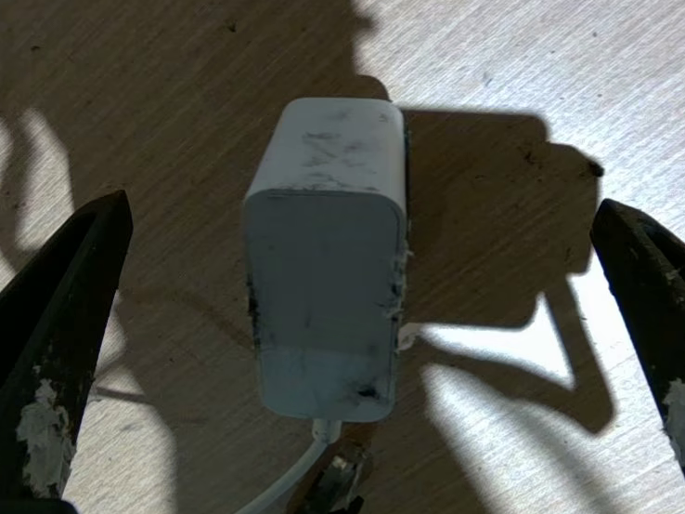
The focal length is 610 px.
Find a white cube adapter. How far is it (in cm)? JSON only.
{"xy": [326, 271], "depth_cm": 10.0}
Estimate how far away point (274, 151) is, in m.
0.108
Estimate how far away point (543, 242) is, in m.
0.150
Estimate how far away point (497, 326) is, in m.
0.156
